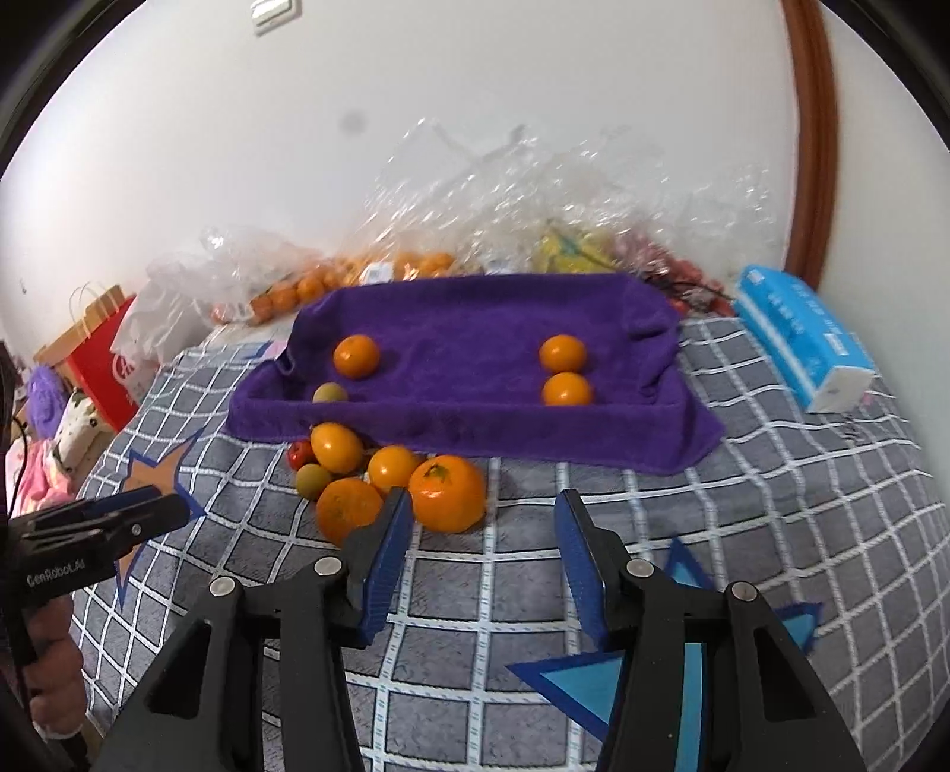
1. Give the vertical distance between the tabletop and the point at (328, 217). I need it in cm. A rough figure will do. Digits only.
10
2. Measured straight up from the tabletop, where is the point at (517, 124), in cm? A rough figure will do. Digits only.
19
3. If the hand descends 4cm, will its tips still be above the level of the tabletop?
Yep
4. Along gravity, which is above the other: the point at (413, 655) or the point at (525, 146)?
point at (525, 146)
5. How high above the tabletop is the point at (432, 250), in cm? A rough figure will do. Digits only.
4
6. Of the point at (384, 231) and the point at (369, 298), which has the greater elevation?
point at (384, 231)
